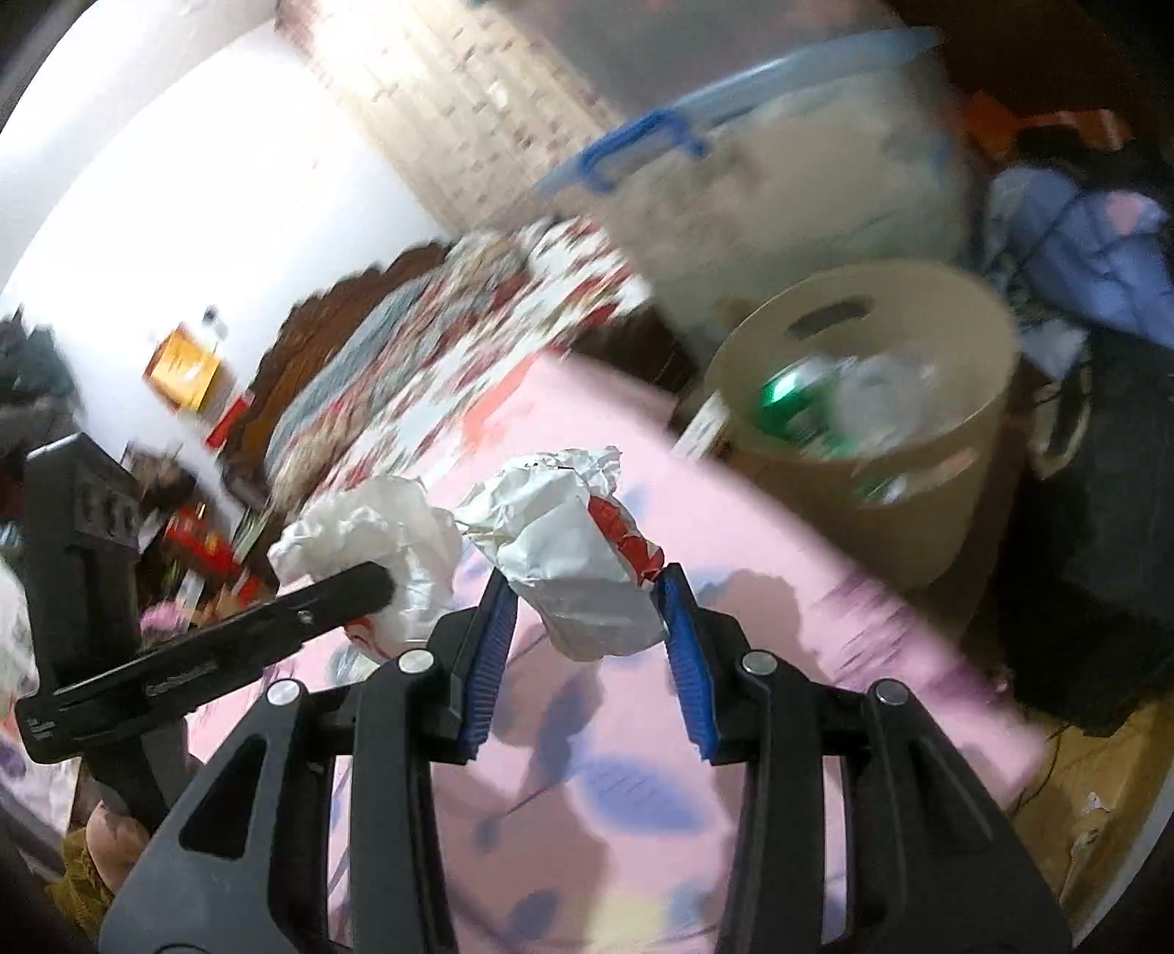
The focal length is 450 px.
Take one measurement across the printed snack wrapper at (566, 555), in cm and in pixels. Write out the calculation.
True span: about 5.7 cm
Edge pixels: (524, 457), (610, 655)
Apparent span = sqrt((610 - 524)^2 + (655 - 457)^2) = 216 px
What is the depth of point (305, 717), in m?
0.058
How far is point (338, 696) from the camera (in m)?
0.069
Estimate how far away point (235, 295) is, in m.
1.785
